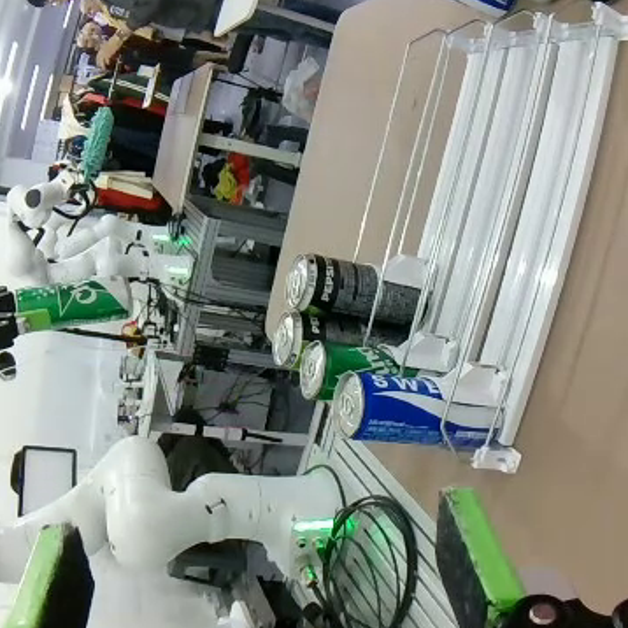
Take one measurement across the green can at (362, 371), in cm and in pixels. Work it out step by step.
Real size: about 10.3 cm
Opposite edges: (300, 371), (414, 371)
Size in the image = 414 - 300 = 114 px
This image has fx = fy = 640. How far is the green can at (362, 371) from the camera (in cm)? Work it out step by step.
Depth = focal length * real size / size in the image = 640 * 10.3 / 114 = 57.8 cm
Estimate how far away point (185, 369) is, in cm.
322.3
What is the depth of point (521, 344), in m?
0.50
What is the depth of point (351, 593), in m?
1.00
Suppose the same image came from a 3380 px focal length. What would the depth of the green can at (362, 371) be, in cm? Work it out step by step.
Depth = focal length * real size / size in the image = 3380 * 10.3 / 114 = 305.4 cm
